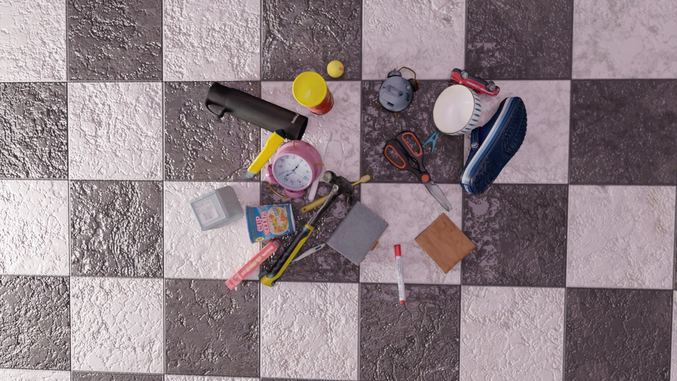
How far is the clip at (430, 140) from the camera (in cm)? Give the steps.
Edges: (436, 130), (424, 146)
Actual span parallel to the image plane ≈ 4.9 cm
Span in the image = √((436 - 424)² + (146 - 130)²) = 20 px
Focal length ≈ 490 px
Distance = focal length · actual span / span in the image = 490 · 4.9 / 20 = 120.0 cm
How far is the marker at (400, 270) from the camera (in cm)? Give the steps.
Edges: (397, 244), (402, 304)
Actual span parallel to the image plane ≈ 14.7 cm
Span in the image = √((402 - 397)² + (304 - 244)²) = 60 px
Distance = focal length · actual span / span in the image = 490 · 14.7 / 60 = 120.0 cm
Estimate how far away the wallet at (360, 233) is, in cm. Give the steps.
Edges: (373, 211), (341, 254)
Actual span parallel to the image plane ≈ 13.2 cm
Span in the image = √((373 - 341)² + (254 - 211)²) = 54 px
Distance = focal length · actual span / span in the image = 490 · 13.2 / 54 = 119.8 cm
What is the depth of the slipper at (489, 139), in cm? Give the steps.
Edges: (524, 104), (460, 185)
Actual span parallel to the image plane ≈ 24.2 cm
Span in the image = √((524 - 460)² + (185 - 104)²) = 103 px
Distance = focal length · actual span / span in the image = 490 · 24.2 / 103 = 115.1 cm
